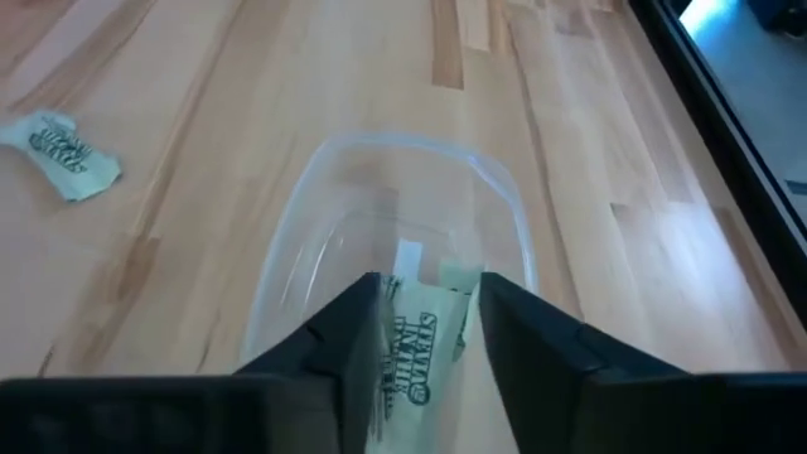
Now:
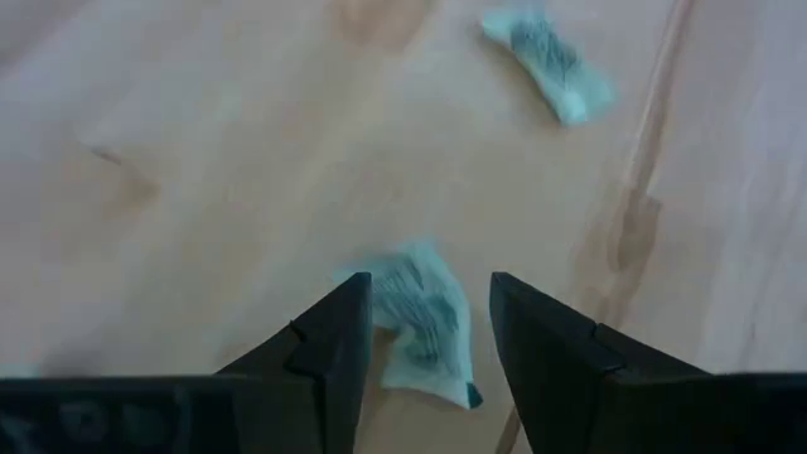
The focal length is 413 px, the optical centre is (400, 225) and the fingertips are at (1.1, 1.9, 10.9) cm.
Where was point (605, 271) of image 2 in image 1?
[105, 305]
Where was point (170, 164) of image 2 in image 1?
out of view
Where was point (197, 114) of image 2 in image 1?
out of view
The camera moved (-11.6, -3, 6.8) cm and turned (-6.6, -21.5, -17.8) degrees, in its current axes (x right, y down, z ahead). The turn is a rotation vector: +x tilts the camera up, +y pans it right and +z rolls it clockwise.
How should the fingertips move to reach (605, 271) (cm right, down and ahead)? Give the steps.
Same point in image 1: (105, 305)
Lens distortion: small
Without the rotation = (105, 305) rotated by (6.6, 21.5, 17.8) degrees = (294, 191)
Parallax in x = 294 - 605 = -311 px
Pixels from centre = 294 - 400 = -106 px
Depth = (focal length * move right - pixels from centre * move ahead) / parallax = (413 * (-11.6) - (-106) * 6.8) / (-311) = (-4790.8 - (-720.8)) / (-311) = -4070 / (-311) = 13.1 cm
Right of the camera = (x - centre x) * depth / focal length = (605 - 400) * 13.1 / 413 = 6.5 cm
Down from the camera = (y - centre y) * depth / focal length = (271 - 225) * 13.1 / 413 = 1.5 cm
From the fingertips = (right, down, depth) - fingertips = (6.5, 1.5, 13.1) - (1.1, 1.9, 10.9) = (5.4, -0.4, 2.2) cm
If I closed now, would that point be between the fingertips? no
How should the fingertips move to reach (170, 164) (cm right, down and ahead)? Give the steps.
Same point in image 1: out of view, so can't triangulate
Depth by eye ~ 14.3 cm
Right of the camera = (x - centre x) * depth / focal length = (170 - 400) * 14.3 / 413 = -8.0 cm
Down from the camera = (y - centre y) * depth / focal length = (164 - 225) * 14.3 / 413 = -2.1 cm
From the fingertips = (right, down, depth) - fingertips = (-8.0, -2.1, 14.3) - (1.1, 1.9, 10.9) = (-9.1, -4.0, 3.4) cm
If I closed now, would that point be between the fingertips? no
